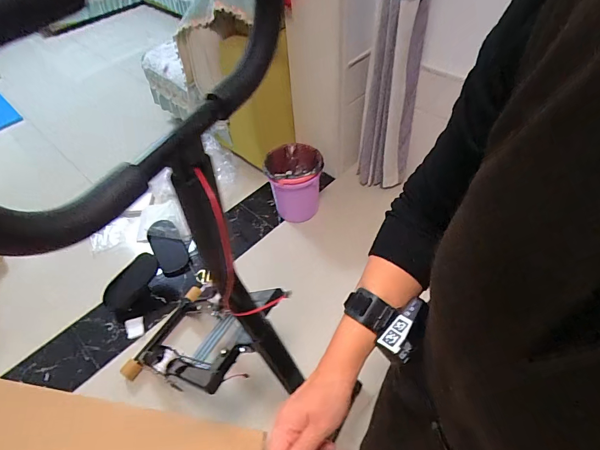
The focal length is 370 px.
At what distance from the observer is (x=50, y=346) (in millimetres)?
1385

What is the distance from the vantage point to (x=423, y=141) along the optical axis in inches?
65.94

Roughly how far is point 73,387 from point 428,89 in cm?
178.5

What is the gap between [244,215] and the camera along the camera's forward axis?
68.84 inches

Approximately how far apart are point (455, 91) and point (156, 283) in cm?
151.7

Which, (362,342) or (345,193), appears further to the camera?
(345,193)

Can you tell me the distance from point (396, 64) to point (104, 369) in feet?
5.029

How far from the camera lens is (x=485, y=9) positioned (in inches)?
57.24

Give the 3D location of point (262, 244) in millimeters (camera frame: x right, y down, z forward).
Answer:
(-167, 88, 1659)

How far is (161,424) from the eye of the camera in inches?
33.15

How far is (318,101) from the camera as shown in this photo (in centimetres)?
157.6

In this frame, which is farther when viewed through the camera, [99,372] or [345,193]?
[345,193]

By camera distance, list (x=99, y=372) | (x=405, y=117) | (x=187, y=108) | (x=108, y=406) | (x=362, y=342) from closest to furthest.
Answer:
(x=362, y=342), (x=108, y=406), (x=99, y=372), (x=405, y=117), (x=187, y=108)

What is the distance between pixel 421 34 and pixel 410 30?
0.063 m

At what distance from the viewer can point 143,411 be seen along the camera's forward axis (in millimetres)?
873

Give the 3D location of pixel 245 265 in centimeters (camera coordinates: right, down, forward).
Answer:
(-24.8, 18.6, 167.3)

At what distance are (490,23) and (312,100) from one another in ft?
2.550

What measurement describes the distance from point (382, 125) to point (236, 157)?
81.7 centimetres

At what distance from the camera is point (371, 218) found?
5.980ft

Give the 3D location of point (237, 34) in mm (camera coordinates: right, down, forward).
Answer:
(-253, -769, 1486)

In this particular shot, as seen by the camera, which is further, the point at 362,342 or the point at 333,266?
the point at 333,266

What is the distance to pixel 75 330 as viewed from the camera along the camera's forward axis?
142.9 cm

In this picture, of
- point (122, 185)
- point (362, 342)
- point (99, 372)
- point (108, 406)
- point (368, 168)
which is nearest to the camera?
point (122, 185)
